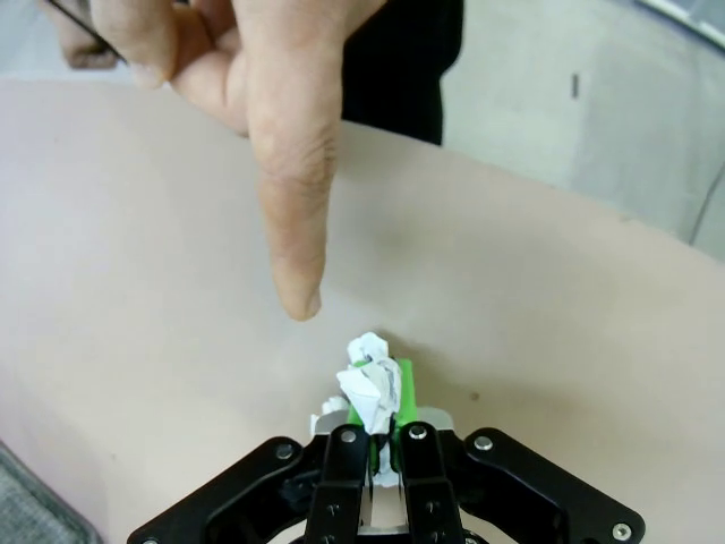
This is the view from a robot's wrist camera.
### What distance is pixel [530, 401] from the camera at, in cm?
About 15.8 cm.

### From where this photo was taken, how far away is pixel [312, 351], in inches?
The depth is 6.9 in.

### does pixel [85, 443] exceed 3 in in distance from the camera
Yes.

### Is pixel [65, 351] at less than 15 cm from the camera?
No.

